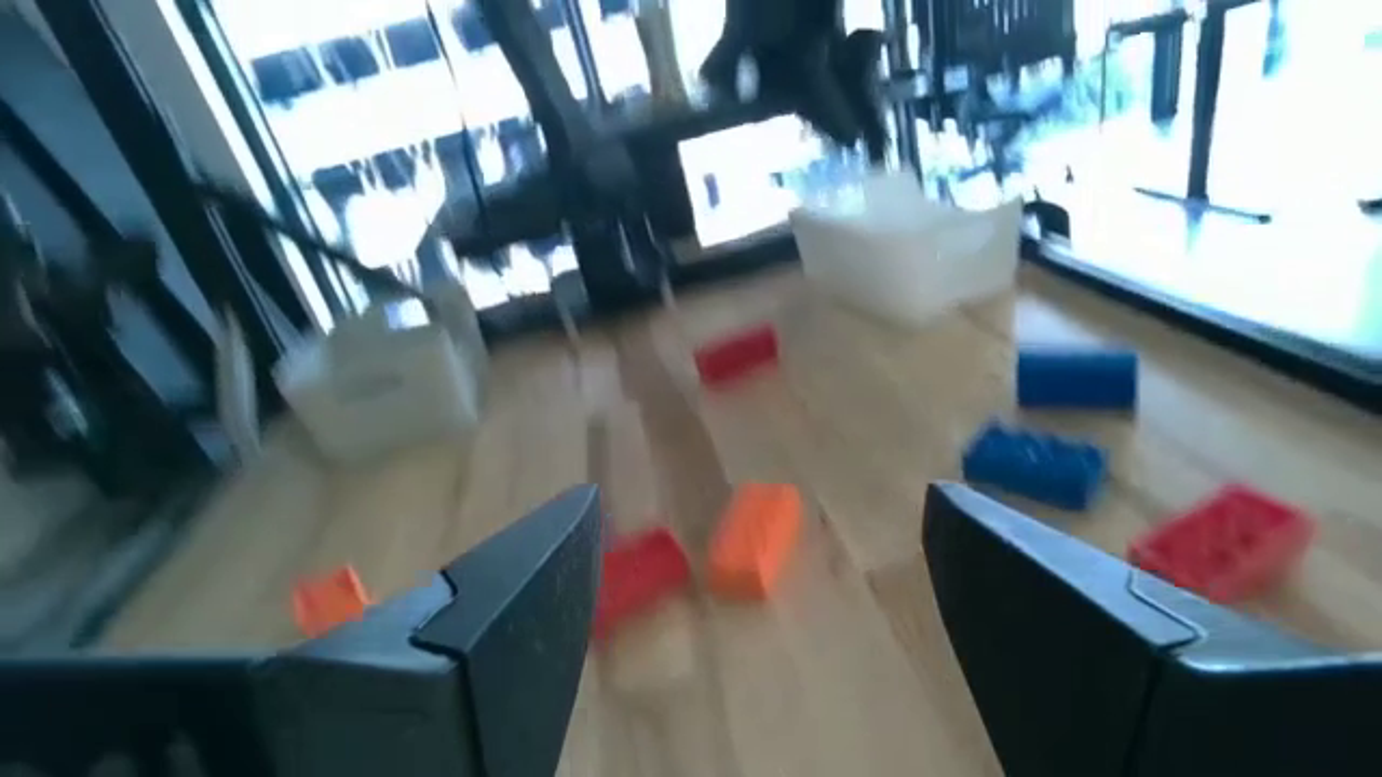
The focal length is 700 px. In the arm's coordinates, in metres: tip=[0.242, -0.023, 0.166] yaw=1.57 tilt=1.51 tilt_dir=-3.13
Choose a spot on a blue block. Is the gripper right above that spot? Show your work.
Blue block: pixel (1039, 465)
Going straight down, the gripper lands: below the picture
Error right in the picture: about 0.125 m
Error up in the picture: about 0.210 m
Picture right, in the arm's axes = (cos(yaw), sin(yaw)) = (cos(1.57), sin(1.57)) = (0.001, 1.000)
Picture up, in the arm's axes = (-sin(yaw), cos(yaw)) = (-1.000, 0.001)
Move = error right * picture right + error up * picture up = 0.125 * (0.001, 1.000) + 0.210 * (-1.000, 0.001) = (-0.210, 0.125) m
New position = tip + move = (0.242, -0.023) + (-0.210, 0.125) = (0.032, 0.102) m
Distance to move = sqrt((-0.210)^2 + 0.125^2) = 0.244 m
Lined up (within 0.02 m)? 0.244 >= 0.02, so no
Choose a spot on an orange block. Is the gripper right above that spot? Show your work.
Orange block: pixel (761, 521)
Going straight down, the gripper lands: below the picture
Error right in the picture: about -0.016 m
Error up in the picture: about 0.209 m
Picture right, in the arm's axes = (cos(yaw), sin(yaw)) = (cos(1.57), sin(1.57)) = (0.001, 1.000)
Picture up, in the arm's axes = (-sin(yaw), cos(yaw)) = (-1.000, 0.001)
Move = error right * picture right + error up * picture up = -0.016 * (0.001, 1.000) + 0.209 * (-1.000, 0.001) = (-0.209, -0.016) m
New position = tip + move = (0.242, -0.023) + (-0.209, -0.016) = (0.033, -0.039) m
Distance to move = sqrt((-0.209)^2 + (-0.016)^2) = 0.210 m
Lined up (within 0.02 m)? 0.210 >= 0.02, so no
